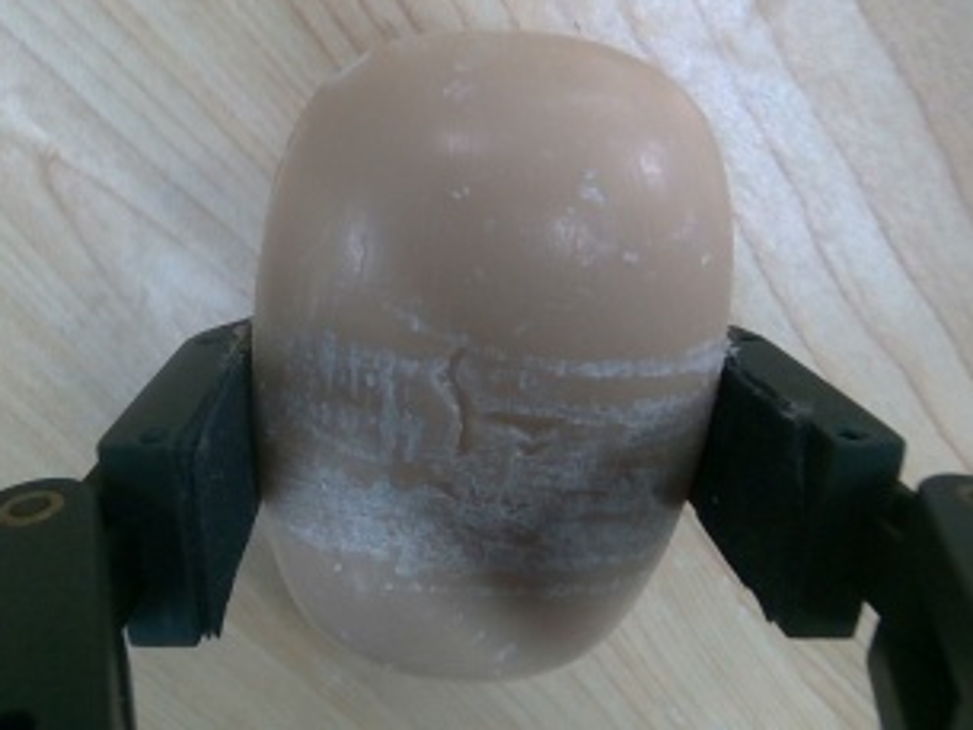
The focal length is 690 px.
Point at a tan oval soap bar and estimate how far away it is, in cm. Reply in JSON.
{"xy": [492, 278], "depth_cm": 7.1}
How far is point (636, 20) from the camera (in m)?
0.10
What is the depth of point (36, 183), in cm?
11.2
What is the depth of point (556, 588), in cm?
8.6
